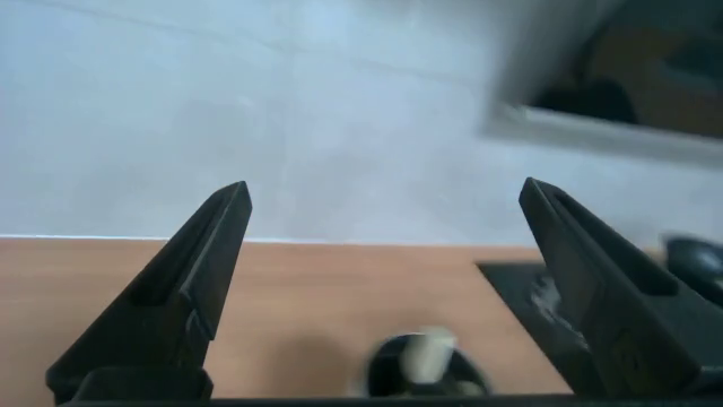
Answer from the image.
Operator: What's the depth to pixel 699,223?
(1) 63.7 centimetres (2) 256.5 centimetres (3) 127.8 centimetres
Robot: 3
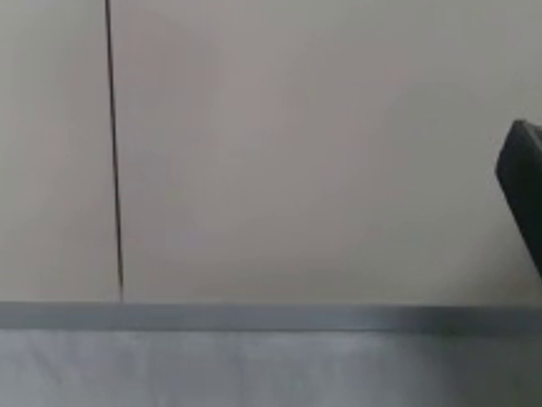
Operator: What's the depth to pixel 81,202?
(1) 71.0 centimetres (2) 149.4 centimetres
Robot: 1
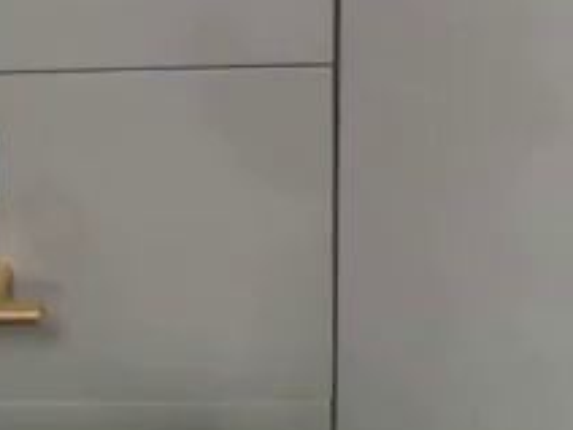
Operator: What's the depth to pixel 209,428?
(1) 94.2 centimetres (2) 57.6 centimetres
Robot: 2
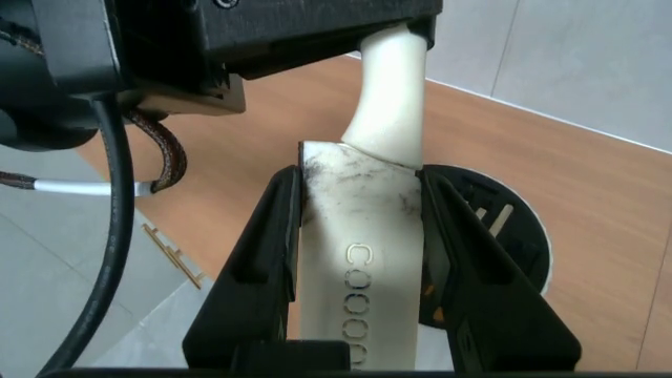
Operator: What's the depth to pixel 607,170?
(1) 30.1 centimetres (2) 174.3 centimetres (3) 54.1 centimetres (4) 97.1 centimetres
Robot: 3
